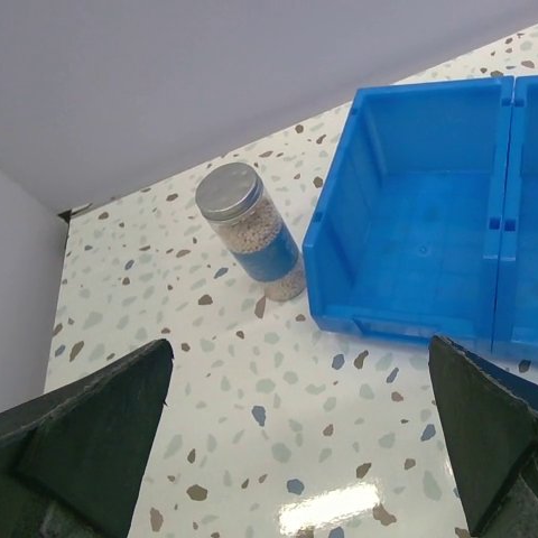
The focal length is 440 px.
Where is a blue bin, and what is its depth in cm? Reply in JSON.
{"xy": [401, 243], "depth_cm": 46.3}
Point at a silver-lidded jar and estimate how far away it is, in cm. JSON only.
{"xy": [234, 202], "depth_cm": 35.6}
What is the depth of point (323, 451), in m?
0.37
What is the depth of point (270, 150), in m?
0.62
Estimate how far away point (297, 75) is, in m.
0.61
